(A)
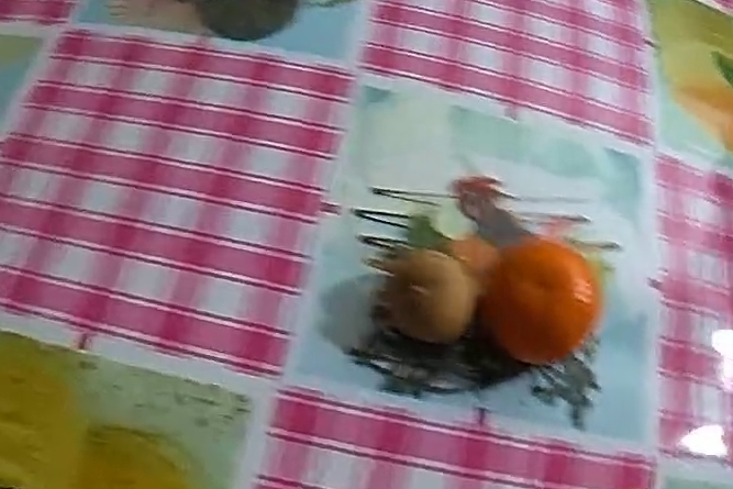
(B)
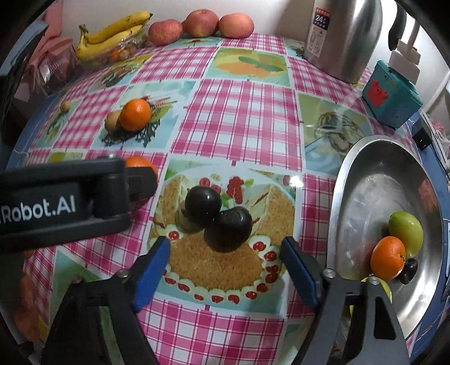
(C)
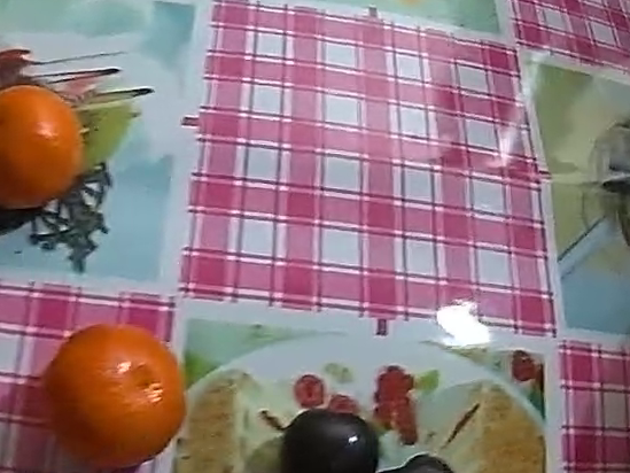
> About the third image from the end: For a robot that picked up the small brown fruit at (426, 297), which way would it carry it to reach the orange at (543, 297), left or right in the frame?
right
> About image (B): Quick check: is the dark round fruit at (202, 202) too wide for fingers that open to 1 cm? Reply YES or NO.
YES
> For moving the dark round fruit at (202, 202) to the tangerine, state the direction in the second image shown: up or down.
up
